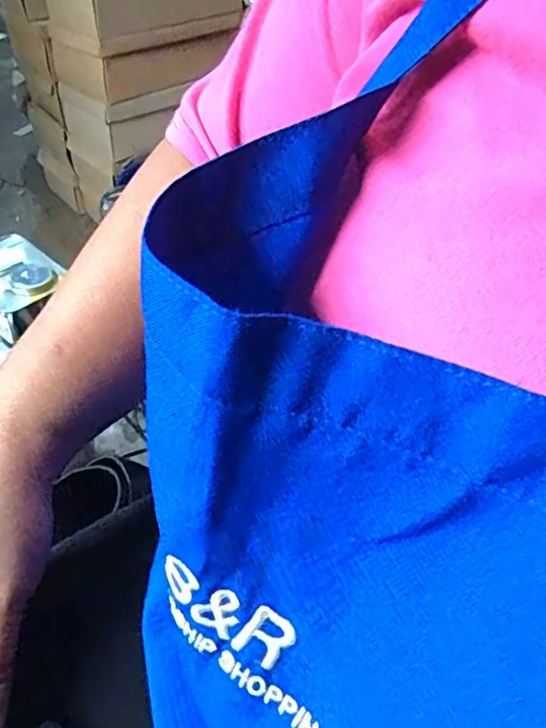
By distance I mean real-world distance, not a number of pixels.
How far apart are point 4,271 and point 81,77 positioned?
438 millimetres

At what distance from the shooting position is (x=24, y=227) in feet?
4.101

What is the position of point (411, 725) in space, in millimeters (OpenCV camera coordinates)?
(31, 83, 156)

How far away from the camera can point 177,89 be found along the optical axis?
106.7cm

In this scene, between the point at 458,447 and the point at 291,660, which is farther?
the point at 291,660

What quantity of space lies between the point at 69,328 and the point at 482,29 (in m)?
0.201

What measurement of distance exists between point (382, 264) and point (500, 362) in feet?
0.136

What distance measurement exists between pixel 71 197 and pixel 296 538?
125.8 centimetres

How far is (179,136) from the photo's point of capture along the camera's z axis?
308mm

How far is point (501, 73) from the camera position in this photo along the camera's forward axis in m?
0.167

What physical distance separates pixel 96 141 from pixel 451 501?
3.710ft

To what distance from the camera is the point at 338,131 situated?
0.171 meters

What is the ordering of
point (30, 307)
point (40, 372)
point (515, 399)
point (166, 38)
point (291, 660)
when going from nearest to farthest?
point (515, 399) → point (291, 660) → point (40, 372) → point (30, 307) → point (166, 38)

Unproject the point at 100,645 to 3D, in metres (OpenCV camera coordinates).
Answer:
(-0.080, 0.129, 0.296)

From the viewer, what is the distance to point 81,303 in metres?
0.282

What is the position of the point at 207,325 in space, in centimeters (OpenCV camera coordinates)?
(-1.4, -0.8, 13.4)

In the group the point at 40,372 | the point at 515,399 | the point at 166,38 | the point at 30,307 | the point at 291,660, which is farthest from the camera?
the point at 166,38

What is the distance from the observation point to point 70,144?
1.134 meters

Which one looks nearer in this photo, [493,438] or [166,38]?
[493,438]

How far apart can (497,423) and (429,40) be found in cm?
10.6

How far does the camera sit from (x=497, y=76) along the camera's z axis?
0.168 meters

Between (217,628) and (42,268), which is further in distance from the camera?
(42,268)

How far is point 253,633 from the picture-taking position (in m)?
0.176
